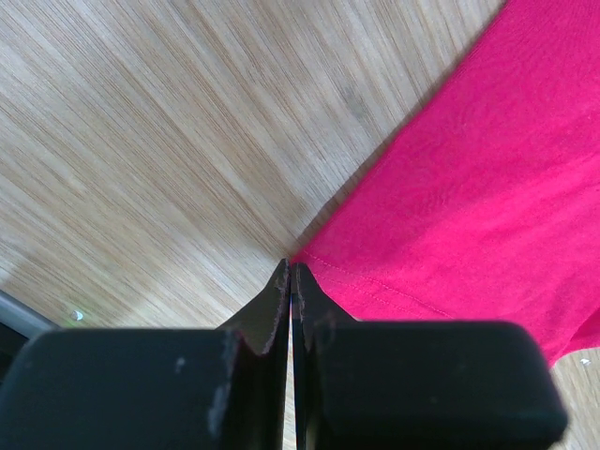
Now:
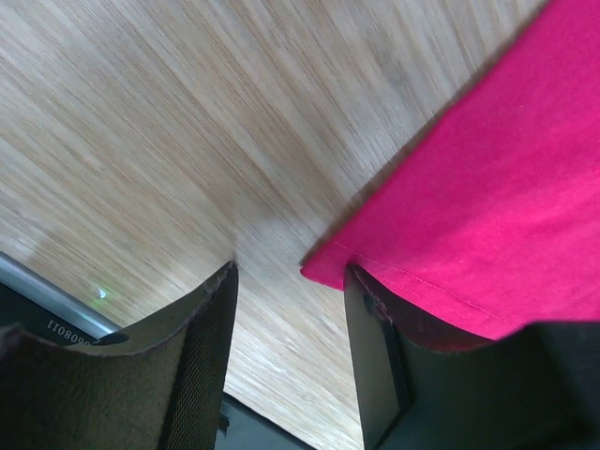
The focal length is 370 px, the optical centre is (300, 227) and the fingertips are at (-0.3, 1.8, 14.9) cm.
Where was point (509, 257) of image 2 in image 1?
[466, 263]
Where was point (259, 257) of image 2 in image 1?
[236, 275]
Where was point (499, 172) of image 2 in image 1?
[451, 183]
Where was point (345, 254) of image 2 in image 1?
[316, 264]
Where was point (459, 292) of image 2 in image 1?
[424, 297]
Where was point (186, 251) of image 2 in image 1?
[165, 271]
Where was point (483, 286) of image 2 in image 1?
[445, 291]
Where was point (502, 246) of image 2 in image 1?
[459, 252]
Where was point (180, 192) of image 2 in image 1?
[161, 214]
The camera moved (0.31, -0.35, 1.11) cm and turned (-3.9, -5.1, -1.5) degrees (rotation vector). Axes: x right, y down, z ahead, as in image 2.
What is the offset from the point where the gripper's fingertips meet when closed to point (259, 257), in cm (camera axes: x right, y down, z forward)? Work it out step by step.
Same point in image 1: (236, 275)
Lens distortion: small
Corrected for the turn = (236, 275) rotated by (3.9, 5.1, 1.5) degrees = (269, 248)
Disparity in x = 269 - 259 = 10 px
Pixels from centre = 269 - 300 = -31 px
Depth = (focal length * move right - pixels from centre * move ahead) / disparity = (370 * 0.31 - (-31) * 1.11) / 10 = (114.7 - (-34.41)) / 10 = 149.11 / 10 = 14.9 cm
Right of the camera = (x - centre x) * depth / focal length = (259 - 300) * 14.9 / 370 = -1.7 cm
Down from the camera = (y - centre y) * depth / focal length = (257 - 227) * 14.9 / 370 = 1.2 cm
Offset = (right, down, depth) - fingertips = (-1.7, 1.2, 14.9) - (-0.3, 1.8, 14.9) = (-1.4, -0.6, 0.0) cm
If I closed now, would that point be between the fingertips? yes
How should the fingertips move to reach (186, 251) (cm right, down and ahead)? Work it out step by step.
Same point in image 1: (165, 271)
Lens distortion: small
Corrected for the turn = (165, 271) rotated by (3.9, 5.1, 1.5) degrees = (201, 242)
Disparity in x = 201 - 186 = 15 px
Pixels from centre = 201 - 300 = -99 px
Depth = (focal length * move right - pixels from centre * move ahead) / disparity = (370 * 0.31 - (-99) * 1.11) / 15 = (114.7 - (-109.89)) / 15 = 224.59 / 15 = 15.0 cm
Right of the camera = (x - centre x) * depth / focal length = (186 - 300) * 15.0 / 370 = -4.6 cm
Down from the camera = (y - centre y) * depth / focal length = (251 - 227) * 15.0 / 370 = 1.0 cm
Offset = (right, down, depth) - fingertips = (-4.6, 1.0, 15.0) - (-0.3, 1.8, 14.9) = (-4.3, -0.8, 0.1) cm
If I closed now, would that point be between the fingertips? maybe
